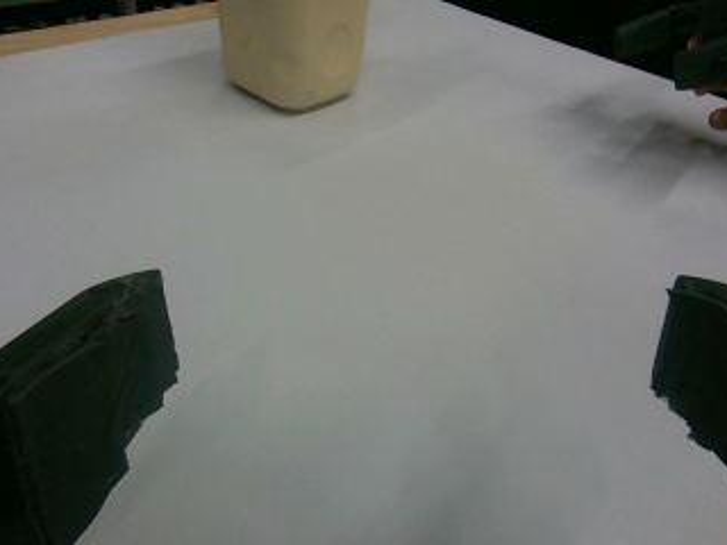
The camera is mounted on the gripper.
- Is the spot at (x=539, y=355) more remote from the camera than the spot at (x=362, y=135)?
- Nope.
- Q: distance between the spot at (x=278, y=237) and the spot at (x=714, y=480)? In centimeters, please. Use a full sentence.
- The spot at (x=278, y=237) and the spot at (x=714, y=480) sit about 20.9 cm from each other.
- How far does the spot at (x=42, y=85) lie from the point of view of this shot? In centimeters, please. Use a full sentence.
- The distance between the camera and the spot at (x=42, y=85) comes out to 33.3 cm.
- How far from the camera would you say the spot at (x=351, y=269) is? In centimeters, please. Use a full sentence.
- The camera sees the spot at (x=351, y=269) at a depth of 23.9 cm.
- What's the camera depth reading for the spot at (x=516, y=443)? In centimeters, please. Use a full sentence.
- Measured from the camera, the spot at (x=516, y=443) is 18.2 cm away.
